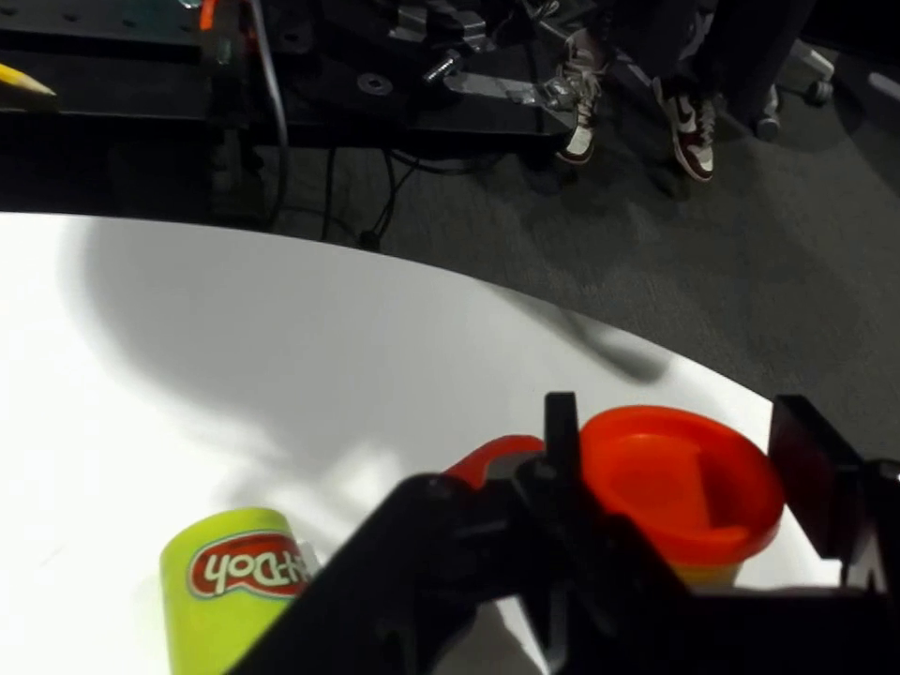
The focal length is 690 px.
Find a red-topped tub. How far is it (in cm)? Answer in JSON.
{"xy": [676, 483], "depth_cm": 16.3}
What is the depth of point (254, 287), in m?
0.293
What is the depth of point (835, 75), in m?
2.392
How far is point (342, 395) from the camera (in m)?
0.274
